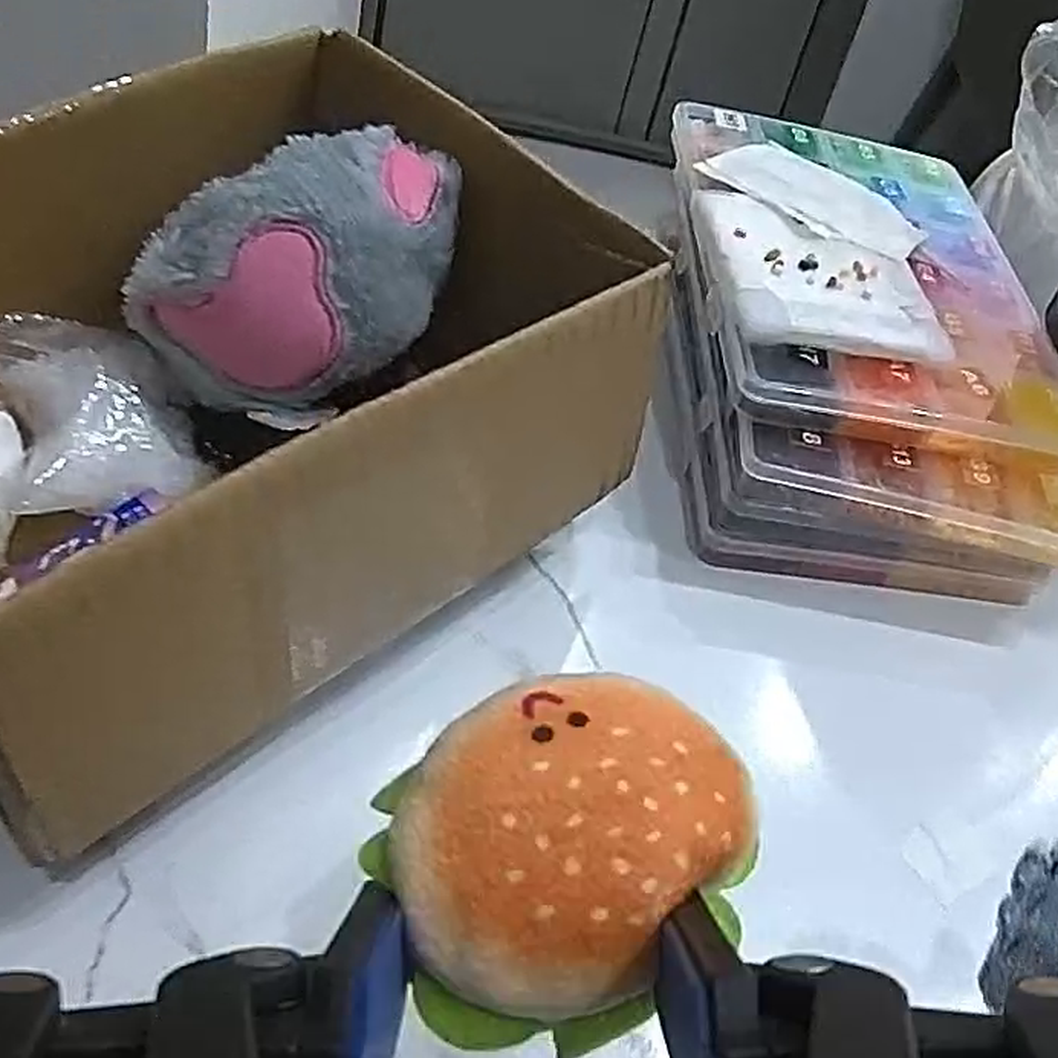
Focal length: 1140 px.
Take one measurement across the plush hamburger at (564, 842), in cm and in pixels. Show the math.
Real size ≈ 4.8 cm
Edges: (502, 689), (637, 1019)
Apparent size = √((637 − 502)² + (1019 − 689)²) = 357 px
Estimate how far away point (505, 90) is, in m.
1.754
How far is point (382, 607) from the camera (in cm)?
27.1
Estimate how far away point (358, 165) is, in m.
0.281
